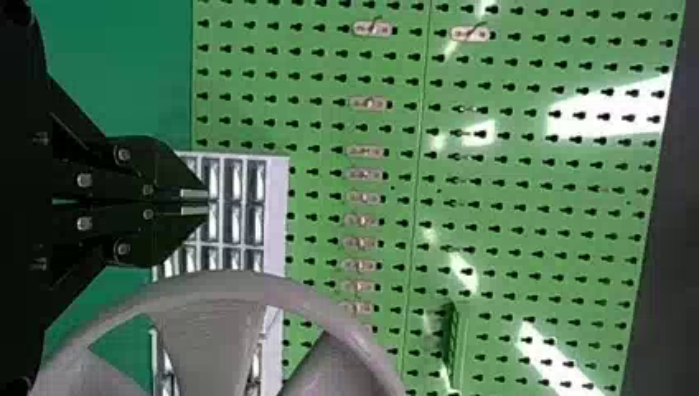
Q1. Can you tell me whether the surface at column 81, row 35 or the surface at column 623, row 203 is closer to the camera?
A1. surface at column 81, row 35

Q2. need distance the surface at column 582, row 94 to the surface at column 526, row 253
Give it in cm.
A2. 35.3

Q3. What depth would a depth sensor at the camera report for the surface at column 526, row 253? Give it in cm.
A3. 76.8

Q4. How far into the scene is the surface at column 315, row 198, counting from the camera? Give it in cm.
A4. 77.9

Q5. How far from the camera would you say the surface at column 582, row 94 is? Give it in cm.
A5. 74.0

